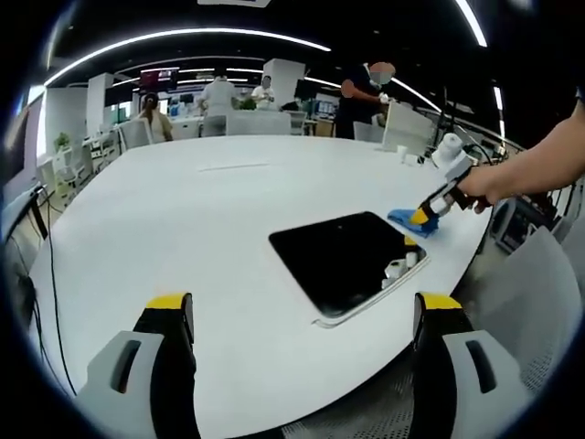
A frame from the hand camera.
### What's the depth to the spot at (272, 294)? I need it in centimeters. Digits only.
21.8

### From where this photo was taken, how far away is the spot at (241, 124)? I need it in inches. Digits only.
43.3

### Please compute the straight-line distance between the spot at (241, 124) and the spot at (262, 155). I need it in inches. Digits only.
19.8

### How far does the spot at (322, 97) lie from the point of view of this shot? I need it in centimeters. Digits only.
441.6

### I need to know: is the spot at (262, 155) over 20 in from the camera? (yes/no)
Yes.

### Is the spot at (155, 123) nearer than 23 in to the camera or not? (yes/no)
No.

